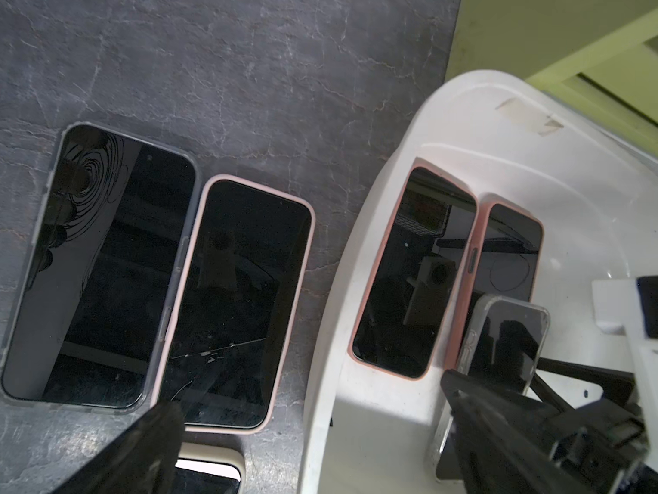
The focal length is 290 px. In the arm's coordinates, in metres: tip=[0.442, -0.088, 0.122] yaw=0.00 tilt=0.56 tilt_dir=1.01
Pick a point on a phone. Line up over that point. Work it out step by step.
Phone: at (230, 327)
Going straight down, the gripper lands at: (266, 327)
Offset right in the image: about -0.023 m
Offset up in the image: about 0.002 m
Image right, in the arm's axes = (cos(yaw), sin(yaw)) = (cos(0.00), sin(0.00)) = (1.000, 0.000)
Image up, in the arm's axes = (-sin(yaw), cos(yaw)) = (0.000, 1.000)
Move = offset right * image right + offset up * image up = -0.023 * (1.000, 0.000) + 0.002 * (0.000, 1.000) = (-0.023, 0.002) m
New position = tip + move = (0.442, -0.088) + (-0.023, 0.002) = (0.419, -0.086) m
Length of the move = sqrt((-0.023)^2 + 0.002^2) = 0.023 m
Lined up before moving (within 0.02 m)? 0.023 >= 0.02, so no
